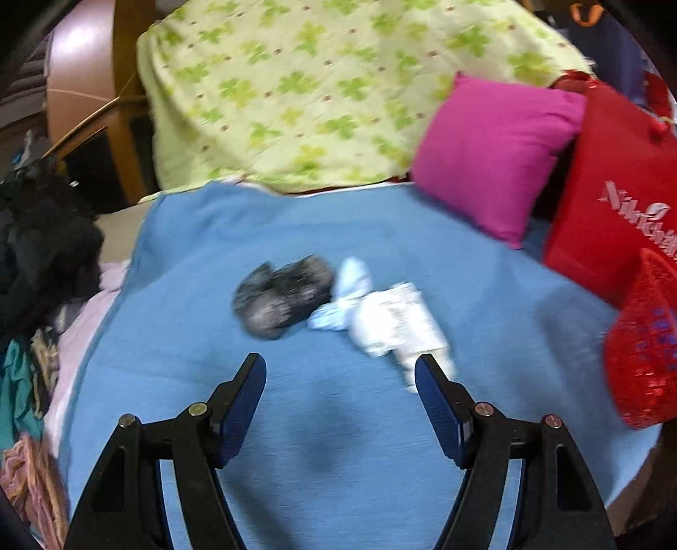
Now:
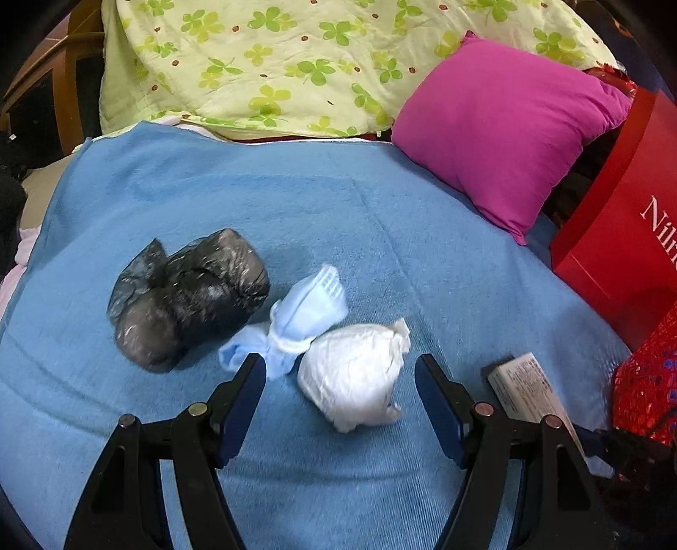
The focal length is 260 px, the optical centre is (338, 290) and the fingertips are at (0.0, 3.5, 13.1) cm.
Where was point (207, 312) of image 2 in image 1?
[308, 299]
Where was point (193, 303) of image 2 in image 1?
[298, 294]
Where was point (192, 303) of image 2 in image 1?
[297, 294]
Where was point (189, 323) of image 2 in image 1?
[295, 306]
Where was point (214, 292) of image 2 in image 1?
[311, 288]
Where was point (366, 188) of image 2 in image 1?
[392, 224]
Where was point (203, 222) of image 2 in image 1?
[281, 257]
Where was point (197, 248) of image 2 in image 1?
[293, 267]
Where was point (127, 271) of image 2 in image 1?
[245, 282]
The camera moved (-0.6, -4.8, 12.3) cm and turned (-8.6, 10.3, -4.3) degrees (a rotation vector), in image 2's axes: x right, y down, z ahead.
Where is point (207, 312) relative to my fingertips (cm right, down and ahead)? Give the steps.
Match in image 1: (308, 299)
Lens distortion: small
Without the rotation = (308, 299) rotated by (8.6, -10.3, 4.3) degrees = (260, 255)
Parallax in y = 255 - 312 = -57 px
Pixels from centre = 255 - 290 = -35 px
Depth = (focal length · move down - pixels from centre · move ahead) / parallax = (260 · (-4.8) - (-35) · 12.3) / (-57) = (-1248 - (-430.5)) / (-57) = -817.5 / (-57) = 14.3 cm
Right of the camera ≈ -7.9 cm
Down from the camera ≈ 1.4 cm
Offset = (right, down, depth) - fingertips = (-7.9, 1.4, 14.3) - (0.0, 3.5, 13.1) = (-7.9, -2.1, 1.2) cm
Between the fingers? no
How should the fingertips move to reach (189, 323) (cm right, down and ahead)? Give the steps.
Match in image 1: (295, 306)
Lens distortion: large, but it mostly cancels out here
Without the rotation = (295, 306) rotated by (8.6, -10.3, 4.3) degrees = (245, 261)
Parallax in y = 261 - 323 = -62 px
Pixels from centre = 261 - 290 = -29 px
Depth = (focal length · move down - pixels from centre · move ahead) / parallax = (260 · (-4.8) - (-29) · 12.3) / (-62) = (-1248 - (-356.7)) / (-62) = -891.3 / (-62) = 14.4 cm
Right of the camera ≈ -9.4 cm
Down from the camera ≈ 2.1 cm
Offset = (right, down, depth) - fingertips = (-9.4, 2.1, 14.4) - (0.0, 3.5, 13.1) = (-9.4, -1.4, 1.3) cm
Between the fingers? no
